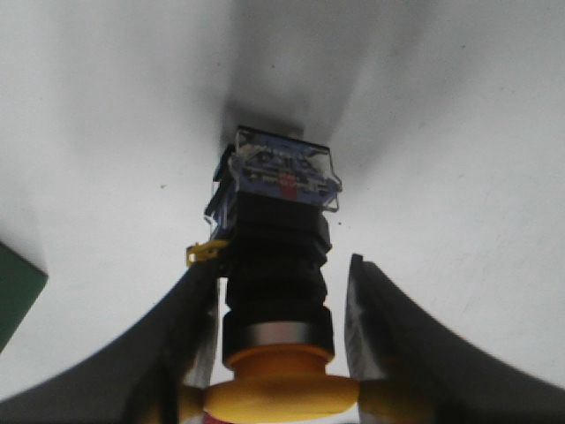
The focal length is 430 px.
So how far away from us is point column 501, row 277 in this picture? I need it in centimeters. -> That's 18.2 cm.
Seen from the camera, which is farther off, point column 414, row 286 or the button @ column 278, row 238? -> Point column 414, row 286 is farther.
Along the viewing direction, how far away is point column 18, row 51? I need it in centimeters. -> Looks like 13.9 cm.
Give the depth of point column 204, row 401 relative to the camera. I need it in centimeters. -> I'd say 10.0 cm.
I'd like the distance from the camera to point column 281, row 180. I need it in centimeters. -> The depth is 12.5 cm.
Measure how far the button @ column 278, row 238 and point column 414, row 286 are from each other. I need it in centimeters. -> Roughly 9.9 cm in a straight line.
What is the true 3D distance from point column 520, row 222 to point column 204, row 401? I need it in centimeters. -> approx 13.1 cm
